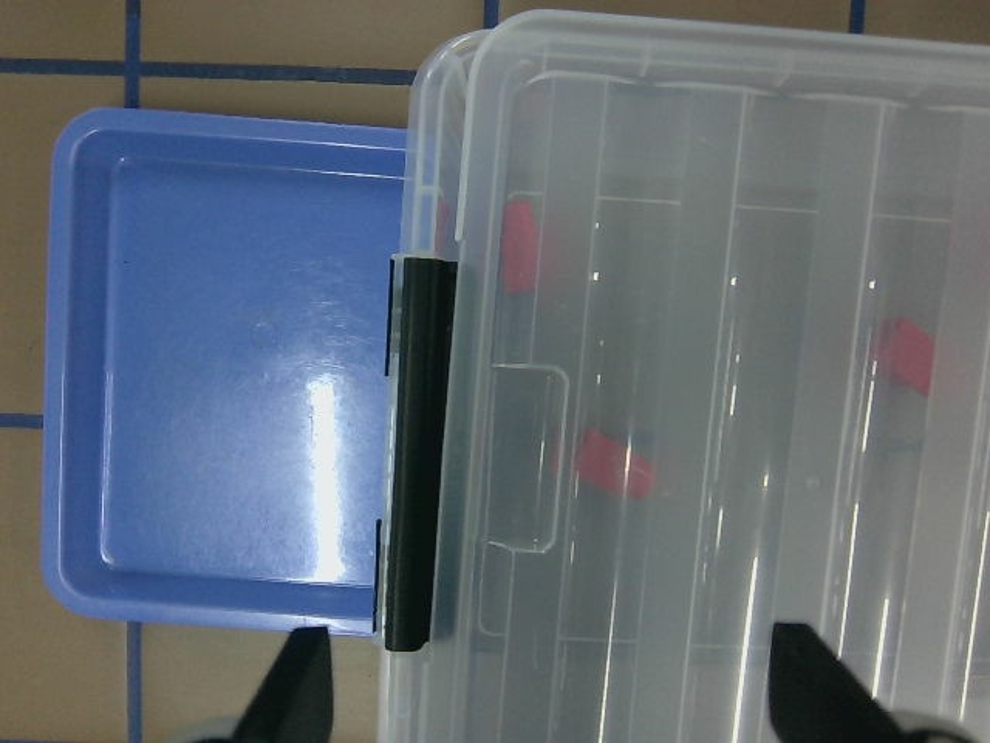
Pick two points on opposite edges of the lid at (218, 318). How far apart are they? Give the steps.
Physical size ≈ 33.3 cm
Endpoints: (200, 623), (231, 118)
Size in pixels = √((231 - 200)² + (623 - 118)²) = 506 px
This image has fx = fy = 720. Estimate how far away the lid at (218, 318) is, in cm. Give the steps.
Distance from the camera = focal length × physical size / size in pixels = 720 × 33.3 / 506 = 47.4 cm
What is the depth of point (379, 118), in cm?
48.3
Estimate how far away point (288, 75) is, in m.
0.481
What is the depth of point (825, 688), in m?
0.122
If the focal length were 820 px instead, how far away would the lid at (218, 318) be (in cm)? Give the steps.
Distance from the camera = focal length × physical size / size in pixels = 820 × 33.3 / 506 = 54.0 cm
